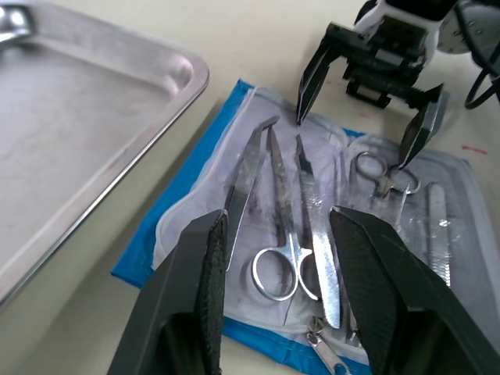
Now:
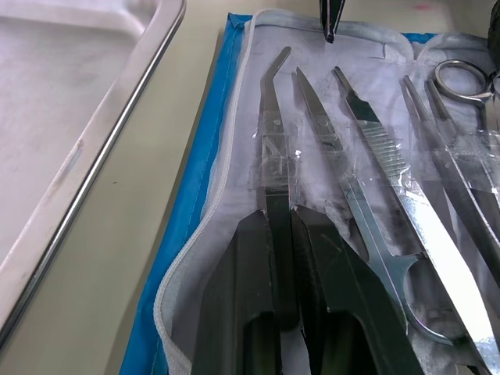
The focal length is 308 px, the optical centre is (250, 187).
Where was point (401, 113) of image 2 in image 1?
[328, 175]
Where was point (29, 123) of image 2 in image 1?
[87, 132]
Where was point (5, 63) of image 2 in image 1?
[79, 91]
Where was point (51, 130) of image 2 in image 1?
[101, 139]
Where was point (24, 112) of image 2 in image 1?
[86, 124]
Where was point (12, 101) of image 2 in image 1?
[79, 116]
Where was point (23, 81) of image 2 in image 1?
[88, 105]
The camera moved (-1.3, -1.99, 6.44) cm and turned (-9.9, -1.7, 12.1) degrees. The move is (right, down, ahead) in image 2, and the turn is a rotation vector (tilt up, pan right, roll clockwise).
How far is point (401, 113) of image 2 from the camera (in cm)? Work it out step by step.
Same point in image 1: (328, 175)
Lens distortion: small
With the camera's turn undone = (328, 175) rotated by (9.9, 1.7, -12.1) degrees = (330, 103)
Disparity in x = 330 - 401 = -71 px
Pixels from centre = 330 - 250 = 80 px
Depth = (focal length × move right - pixels from centre × move ahead) / disparity = (308 × (-1.3) - 80 × 6.44) / (-71) = (-400.4 - 515.2) / (-71) = -915.6 / (-71) = 12.9 cm
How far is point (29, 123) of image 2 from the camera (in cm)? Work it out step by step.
Same point in image 1: (87, 132)
Lens distortion: small
With the camera's turn undone = (87, 132) rotated by (9.9, 1.7, -12.1) degrees = (79, 113)
Disparity in x = 79 - 29 = 50 px
Pixels from centre = 79 - 250 = -171 px
Depth = (focal length × move right - pixels from centre × move ahead) / disparity = (308 × (-1.3) - (-171) × 6.44) / 50 = (-400.4 - (-1101.24)) / 50 = 700.84 / 50 = 14.0 cm
